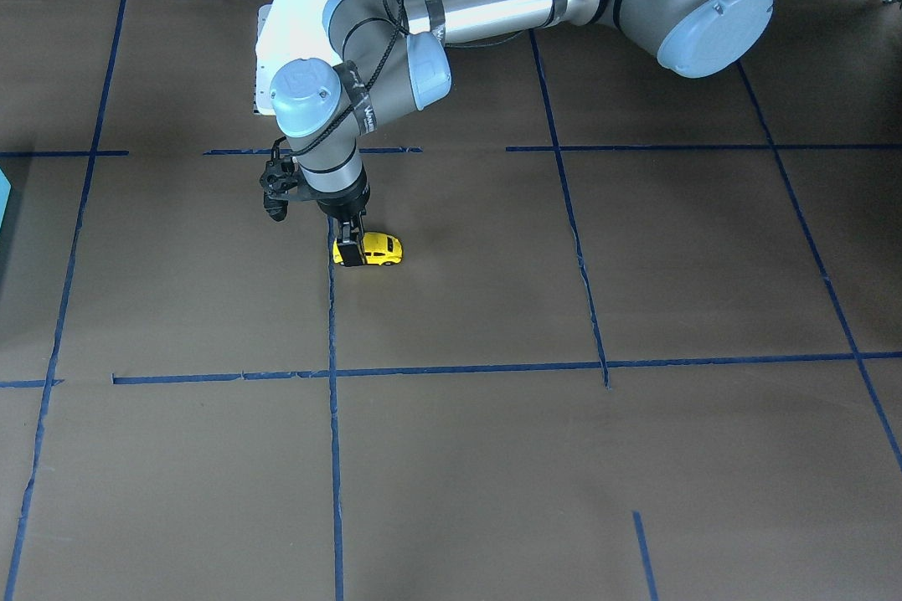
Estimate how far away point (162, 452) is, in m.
0.78
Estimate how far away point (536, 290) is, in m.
0.91
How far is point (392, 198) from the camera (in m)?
0.96
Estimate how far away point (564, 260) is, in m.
0.93
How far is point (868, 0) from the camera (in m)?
1.21
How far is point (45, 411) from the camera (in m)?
0.80
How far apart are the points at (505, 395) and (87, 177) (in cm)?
75.6
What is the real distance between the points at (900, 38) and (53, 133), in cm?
166.0
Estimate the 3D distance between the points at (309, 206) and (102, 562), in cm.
58.3
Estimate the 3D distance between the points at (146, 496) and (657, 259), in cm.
83.7
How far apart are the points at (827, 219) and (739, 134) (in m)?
0.21
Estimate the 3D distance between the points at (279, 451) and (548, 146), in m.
0.69
